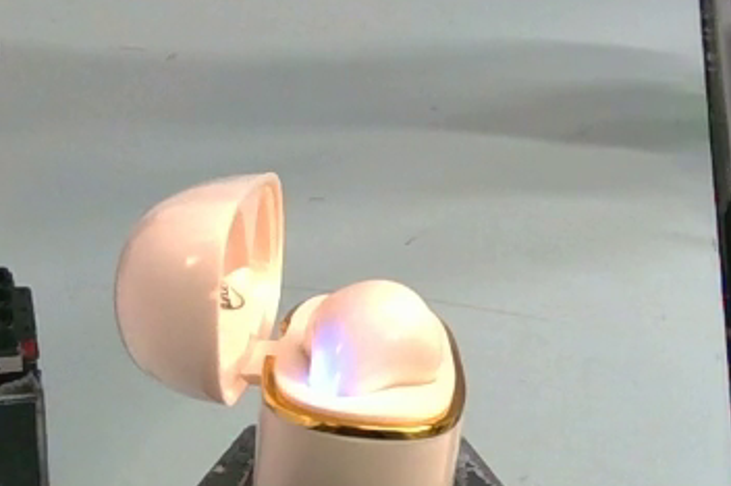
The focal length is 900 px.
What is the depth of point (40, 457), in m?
0.374
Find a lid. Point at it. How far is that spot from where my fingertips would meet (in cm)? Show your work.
Where the fingertips would meet: at (357, 450), depth ≈ 14.9 cm
Lid: at (198, 266), depth ≈ 8.9 cm
Ahead = object depth − fingertip depth = 8.9 − 14.9 = -6.0 cm
Right of the fingertips ≈ -1.5 cm
Down from the fingertips ≈ -2.6 cm
Total distance = √(ahead² + right² + down²) = √((-6.0)² + (-1.5)² + (-2.6)²) = 6.7 cm
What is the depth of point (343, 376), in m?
0.093
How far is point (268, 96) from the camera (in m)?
0.580
